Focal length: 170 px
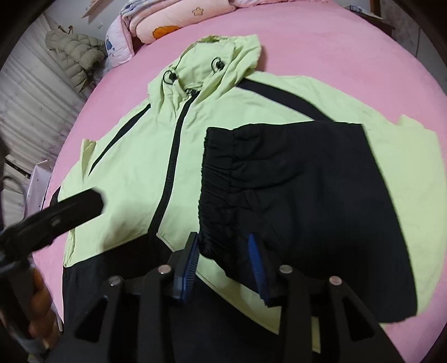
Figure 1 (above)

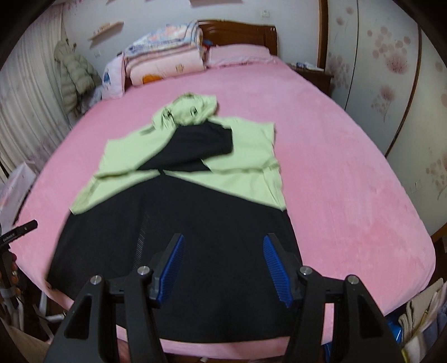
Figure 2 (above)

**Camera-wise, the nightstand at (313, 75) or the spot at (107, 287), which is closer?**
the spot at (107, 287)

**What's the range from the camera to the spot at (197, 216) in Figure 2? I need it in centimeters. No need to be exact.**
31 centimetres

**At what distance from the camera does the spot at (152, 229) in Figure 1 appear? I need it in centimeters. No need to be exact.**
19 centimetres

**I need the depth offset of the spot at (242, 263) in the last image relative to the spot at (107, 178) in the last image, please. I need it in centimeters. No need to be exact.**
-17 centimetres

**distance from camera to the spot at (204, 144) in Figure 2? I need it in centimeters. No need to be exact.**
44 centimetres

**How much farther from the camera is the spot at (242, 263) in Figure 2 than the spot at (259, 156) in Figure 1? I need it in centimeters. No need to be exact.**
9 centimetres

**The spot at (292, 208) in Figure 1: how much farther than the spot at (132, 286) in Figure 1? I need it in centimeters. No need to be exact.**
7 centimetres

